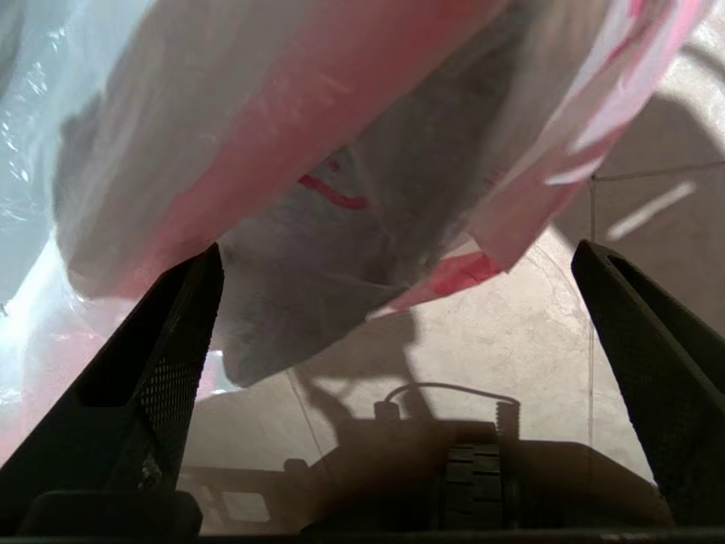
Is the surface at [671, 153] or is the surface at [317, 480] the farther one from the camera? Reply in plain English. Of the surface at [671, 153] and the surface at [317, 480], the more remote from the camera is the surface at [317, 480].
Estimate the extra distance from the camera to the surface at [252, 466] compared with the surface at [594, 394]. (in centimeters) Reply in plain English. Behind the surface at [594, 394], at a greater camera distance, sits the surface at [252, 466], by 18.1 centimetres.
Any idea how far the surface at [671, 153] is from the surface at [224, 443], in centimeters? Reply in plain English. The distance separating the surface at [671, 153] and the surface at [224, 443] is roughly 57.4 centimetres.
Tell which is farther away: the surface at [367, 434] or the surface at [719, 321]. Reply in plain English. Of the pair the surface at [367, 434] and the surface at [719, 321], the one farther out is the surface at [367, 434].
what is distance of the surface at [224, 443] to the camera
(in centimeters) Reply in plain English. The photo places the surface at [224, 443] at a depth of 63.0 centimetres.
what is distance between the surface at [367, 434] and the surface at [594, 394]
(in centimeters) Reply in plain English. The estimated distance from the surface at [594, 394] to the surface at [367, 434] is 24.7 centimetres.
